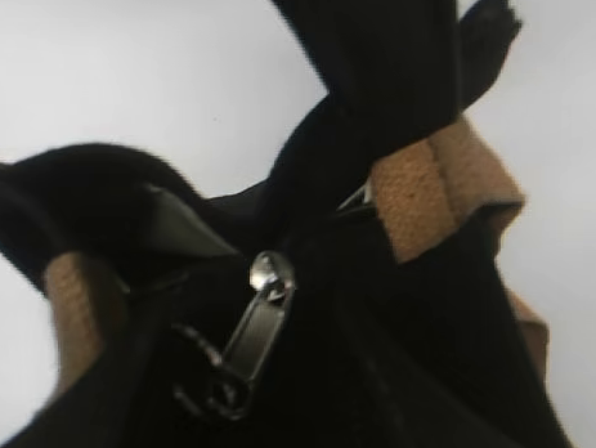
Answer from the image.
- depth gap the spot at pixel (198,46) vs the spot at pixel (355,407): 24.0 cm
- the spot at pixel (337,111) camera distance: 15.2 cm
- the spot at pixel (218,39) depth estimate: 33.9 cm
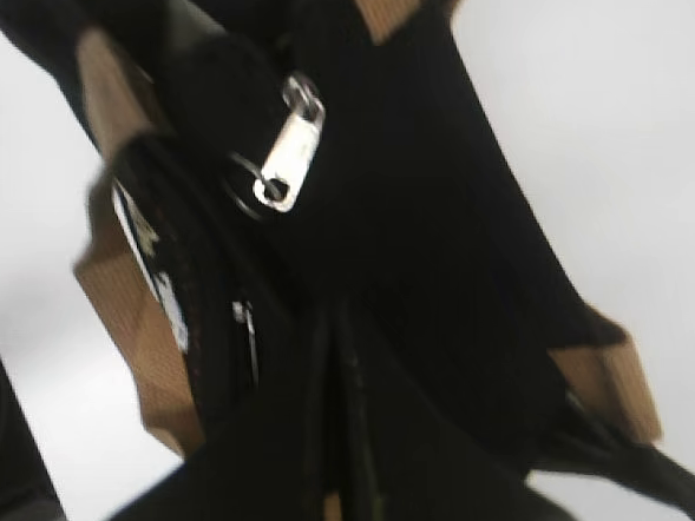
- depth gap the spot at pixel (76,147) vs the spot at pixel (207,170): 15.2 cm
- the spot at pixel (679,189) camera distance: 36.0 cm
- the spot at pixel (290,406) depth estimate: 8.2 cm
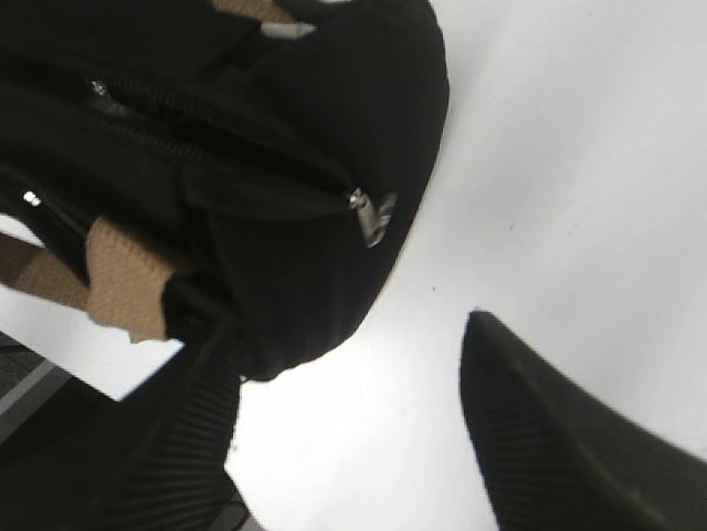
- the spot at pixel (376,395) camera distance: 33.2 cm
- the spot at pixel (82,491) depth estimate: 6.1 cm
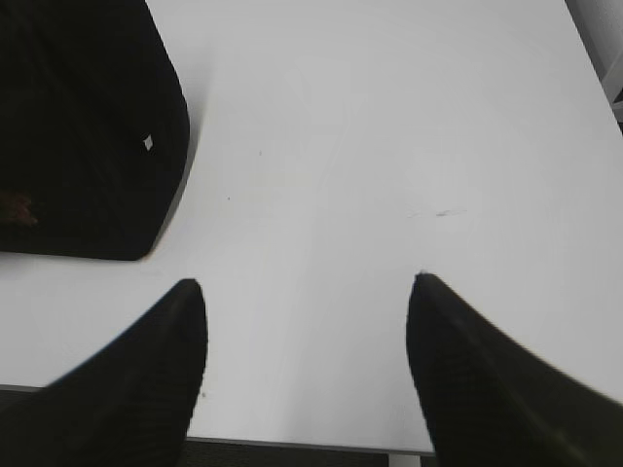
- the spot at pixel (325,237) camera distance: 39.5 cm
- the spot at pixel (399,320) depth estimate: 35.5 cm
